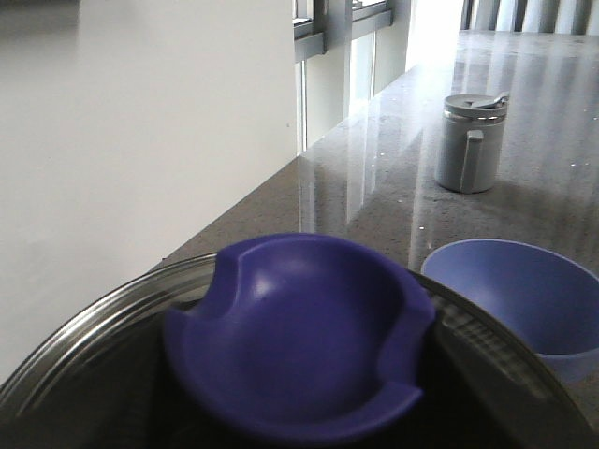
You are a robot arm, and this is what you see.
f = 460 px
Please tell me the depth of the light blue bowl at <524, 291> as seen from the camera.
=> Seen from the camera, the light blue bowl at <524, 291> lies at a depth of 42.0 centimetres.
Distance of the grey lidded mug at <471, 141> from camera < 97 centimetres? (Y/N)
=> Y
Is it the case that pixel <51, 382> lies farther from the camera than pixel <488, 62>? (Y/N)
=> N
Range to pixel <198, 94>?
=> Measured from the camera, pixel <198, 94> is 52.4 centimetres away.
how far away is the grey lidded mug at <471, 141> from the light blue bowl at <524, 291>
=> In the real scene, the light blue bowl at <524, 291> and the grey lidded mug at <471, 141> are separated by 26.1 centimetres, point to point.
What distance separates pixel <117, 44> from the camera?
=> From where the picture was taken, pixel <117, 44> is about 41.1 centimetres away.
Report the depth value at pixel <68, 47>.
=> The camera is separated from pixel <68, 47> by 36.9 centimetres.
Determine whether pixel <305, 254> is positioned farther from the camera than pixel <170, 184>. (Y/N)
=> N
